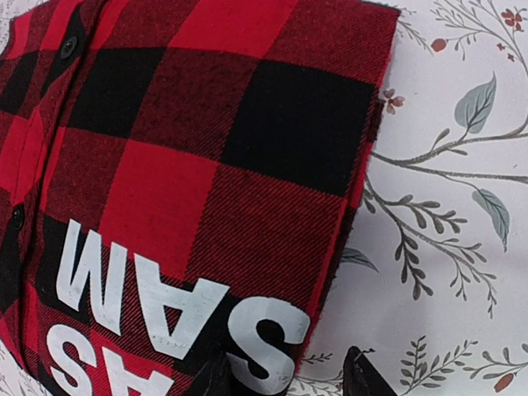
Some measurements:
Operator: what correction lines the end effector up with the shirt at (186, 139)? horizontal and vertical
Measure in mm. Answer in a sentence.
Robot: Go 32mm left and 68mm up.
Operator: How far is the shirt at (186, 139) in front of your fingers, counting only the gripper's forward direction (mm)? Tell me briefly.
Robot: 30mm along the approach axis.
